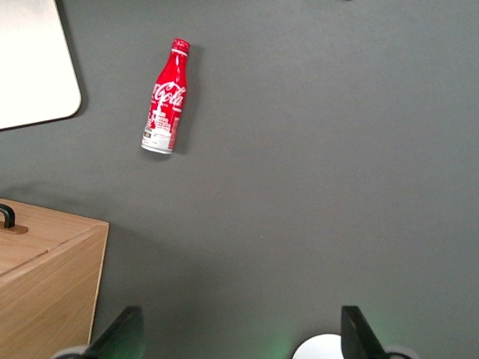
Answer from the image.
Check whether the width of the bottle at (169, 91) is under 0.1 m. Yes or no?
Yes
Measure longest side of the bottle at (169, 91). Reply in plain English.
Measured along its longest side, the bottle at (169, 91) is about 0.188 m.
